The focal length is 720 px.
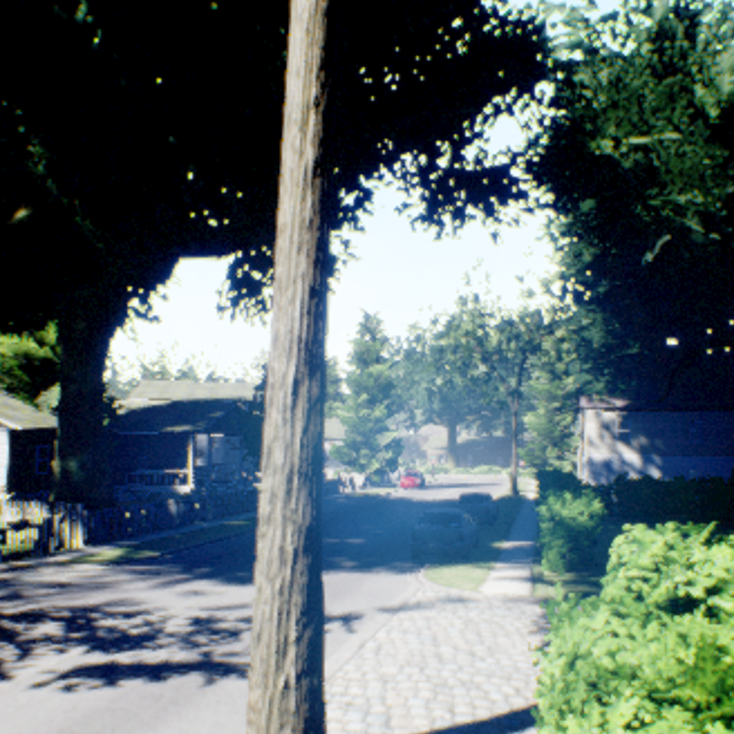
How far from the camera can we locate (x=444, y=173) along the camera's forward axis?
33393 millimetres

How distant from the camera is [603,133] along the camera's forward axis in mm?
31491

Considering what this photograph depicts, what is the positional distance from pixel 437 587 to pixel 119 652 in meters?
8.75

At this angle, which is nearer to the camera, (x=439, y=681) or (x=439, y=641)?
(x=439, y=681)

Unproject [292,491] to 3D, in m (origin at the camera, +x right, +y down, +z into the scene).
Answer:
(-0.78, 1.33, 7.40)

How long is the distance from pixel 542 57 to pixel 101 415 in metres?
22.2

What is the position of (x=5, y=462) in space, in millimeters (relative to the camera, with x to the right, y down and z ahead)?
(-18363, 5036, 36657)

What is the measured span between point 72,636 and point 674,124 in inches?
1194

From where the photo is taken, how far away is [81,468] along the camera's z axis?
2690 centimetres

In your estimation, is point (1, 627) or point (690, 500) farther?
point (690, 500)

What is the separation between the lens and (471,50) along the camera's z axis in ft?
98.6

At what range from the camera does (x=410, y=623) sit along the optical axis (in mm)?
14663

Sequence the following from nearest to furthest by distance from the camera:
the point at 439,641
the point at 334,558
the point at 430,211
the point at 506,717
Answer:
the point at 506,717, the point at 439,641, the point at 334,558, the point at 430,211

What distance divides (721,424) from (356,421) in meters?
30.2

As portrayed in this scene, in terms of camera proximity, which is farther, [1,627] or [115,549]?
[115,549]

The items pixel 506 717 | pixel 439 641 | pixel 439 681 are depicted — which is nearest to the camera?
pixel 506 717

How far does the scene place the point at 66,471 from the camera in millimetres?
26969

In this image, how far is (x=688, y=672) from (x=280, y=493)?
13.6ft

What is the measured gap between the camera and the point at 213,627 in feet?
46.9

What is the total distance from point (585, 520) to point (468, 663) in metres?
10.8

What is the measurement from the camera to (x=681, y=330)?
1515 inches

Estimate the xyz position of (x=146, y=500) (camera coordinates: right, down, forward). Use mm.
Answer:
(-14546, 9032, 47106)

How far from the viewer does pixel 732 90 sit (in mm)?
29152
